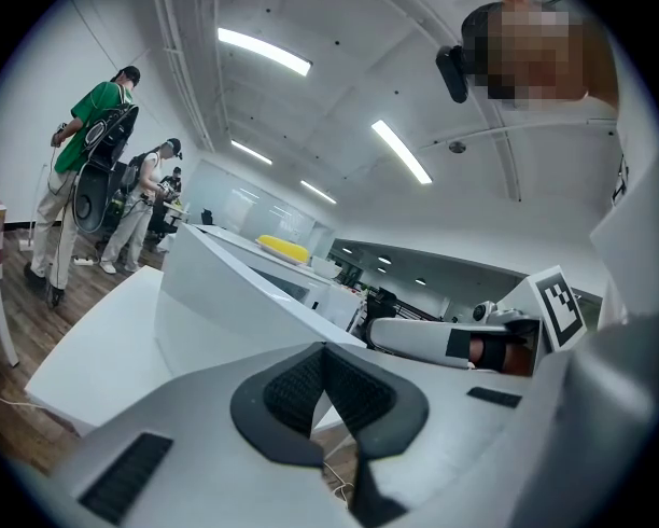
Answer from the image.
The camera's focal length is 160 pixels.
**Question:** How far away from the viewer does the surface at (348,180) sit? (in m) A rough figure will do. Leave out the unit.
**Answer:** 4.8

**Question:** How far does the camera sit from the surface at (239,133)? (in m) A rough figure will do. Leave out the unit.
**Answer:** 3.7

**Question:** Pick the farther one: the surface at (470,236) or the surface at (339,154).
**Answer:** surface at (339,154)

